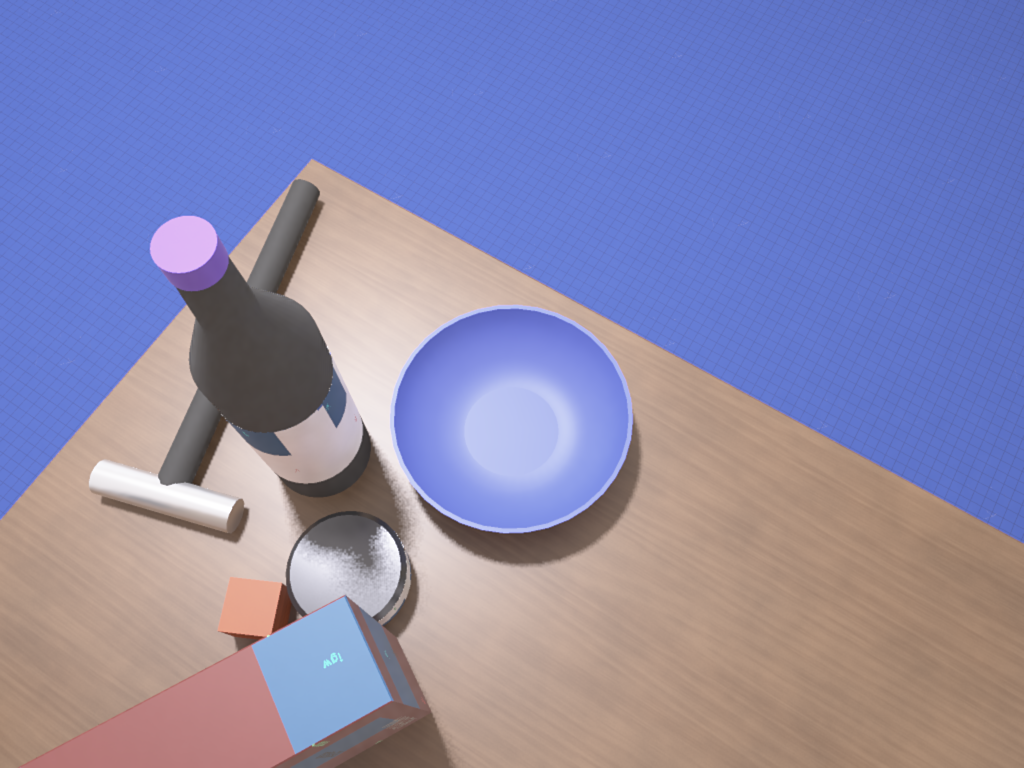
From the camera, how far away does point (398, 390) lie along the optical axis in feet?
2.090

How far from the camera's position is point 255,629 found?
577 millimetres

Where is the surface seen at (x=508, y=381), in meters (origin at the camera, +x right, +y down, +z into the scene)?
(-0.003, -0.002, 0.681)

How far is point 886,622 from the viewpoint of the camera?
2.013 feet

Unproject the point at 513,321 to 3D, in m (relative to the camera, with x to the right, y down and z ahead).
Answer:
(0.001, -0.049, 0.671)

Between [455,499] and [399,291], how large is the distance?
0.194 m

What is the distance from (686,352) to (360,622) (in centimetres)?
135.1

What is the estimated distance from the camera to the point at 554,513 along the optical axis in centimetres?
61.5

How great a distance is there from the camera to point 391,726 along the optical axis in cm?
52.3

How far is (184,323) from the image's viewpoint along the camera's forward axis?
707mm

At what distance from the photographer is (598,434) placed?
65.1 cm

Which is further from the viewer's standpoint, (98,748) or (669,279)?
(669,279)

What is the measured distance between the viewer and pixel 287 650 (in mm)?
412

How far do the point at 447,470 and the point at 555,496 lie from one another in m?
0.084

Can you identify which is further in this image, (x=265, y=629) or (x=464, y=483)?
(x=464, y=483)

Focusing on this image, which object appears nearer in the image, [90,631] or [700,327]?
[90,631]

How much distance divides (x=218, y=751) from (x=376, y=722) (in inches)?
3.39
